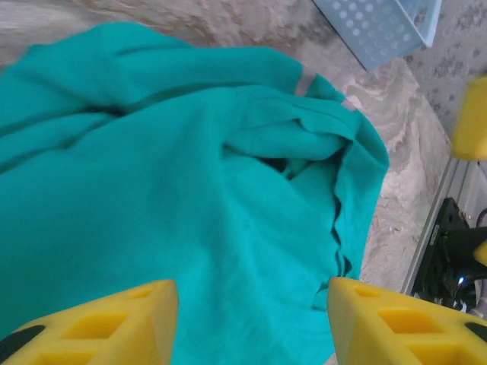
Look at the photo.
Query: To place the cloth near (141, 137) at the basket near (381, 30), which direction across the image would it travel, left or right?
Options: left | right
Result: right
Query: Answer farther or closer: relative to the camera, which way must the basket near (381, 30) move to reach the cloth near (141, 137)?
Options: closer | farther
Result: closer
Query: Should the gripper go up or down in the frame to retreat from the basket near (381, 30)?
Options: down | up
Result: down
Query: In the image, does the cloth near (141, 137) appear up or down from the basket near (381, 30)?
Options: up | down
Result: down
